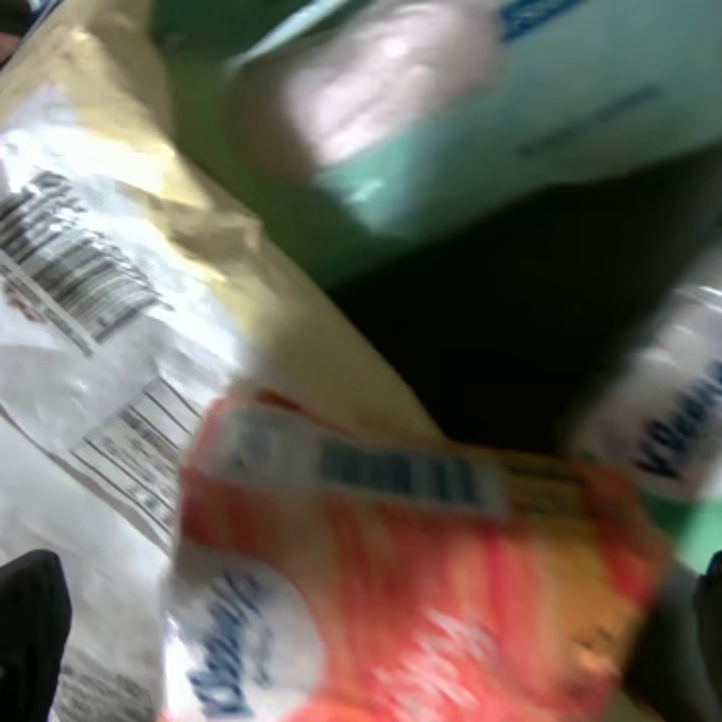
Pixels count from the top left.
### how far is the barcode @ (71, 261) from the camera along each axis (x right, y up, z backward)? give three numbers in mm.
(-47, 15, -99)

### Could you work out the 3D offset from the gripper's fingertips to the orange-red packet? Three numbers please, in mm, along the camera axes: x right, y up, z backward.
(6, 2, 2)

